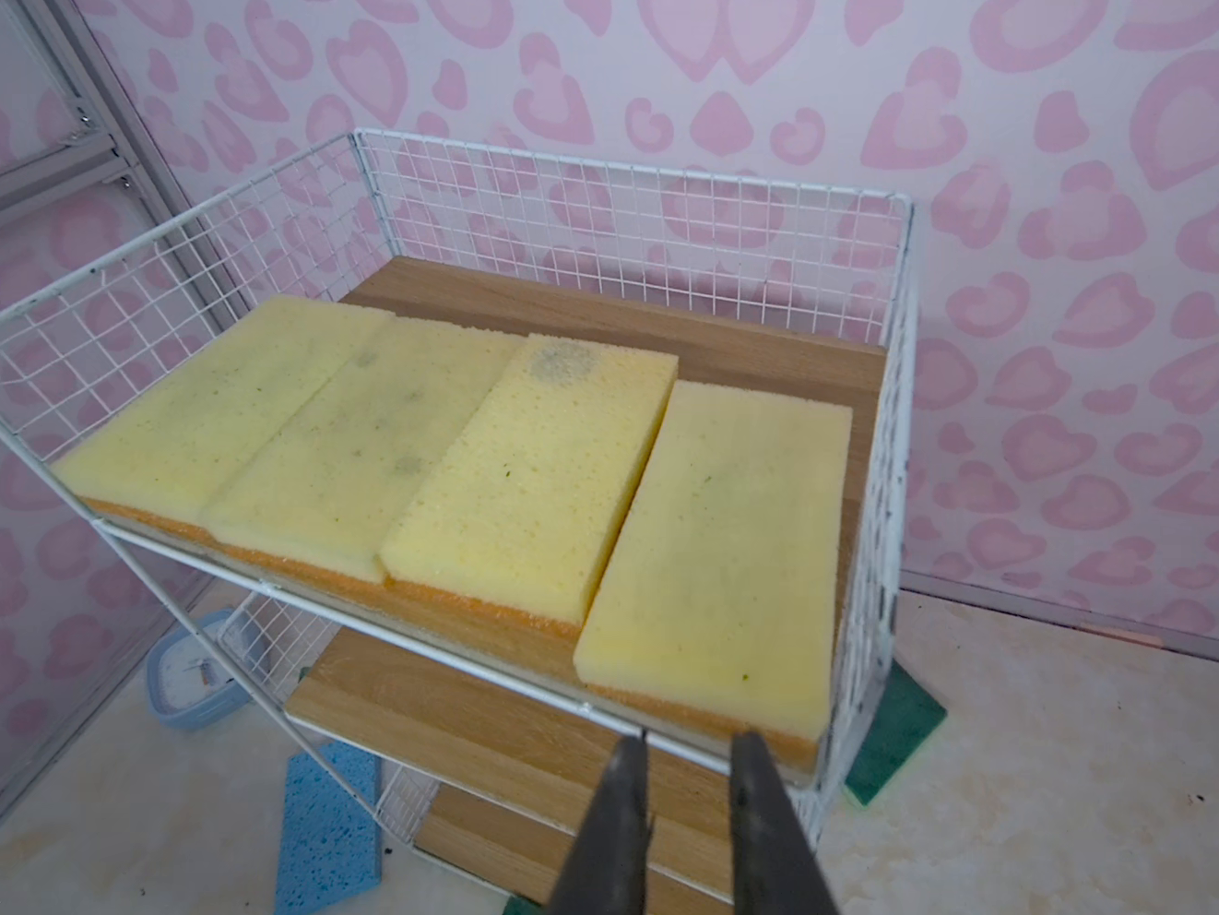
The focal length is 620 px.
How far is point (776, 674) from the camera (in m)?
0.17
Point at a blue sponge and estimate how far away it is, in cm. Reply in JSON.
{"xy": [331, 843], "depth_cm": 51.3}
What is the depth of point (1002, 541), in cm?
64.1
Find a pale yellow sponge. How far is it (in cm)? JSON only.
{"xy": [705, 632], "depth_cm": 17.7}
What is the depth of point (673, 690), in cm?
17.1
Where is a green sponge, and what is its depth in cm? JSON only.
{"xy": [908, 713], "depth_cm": 56.6}
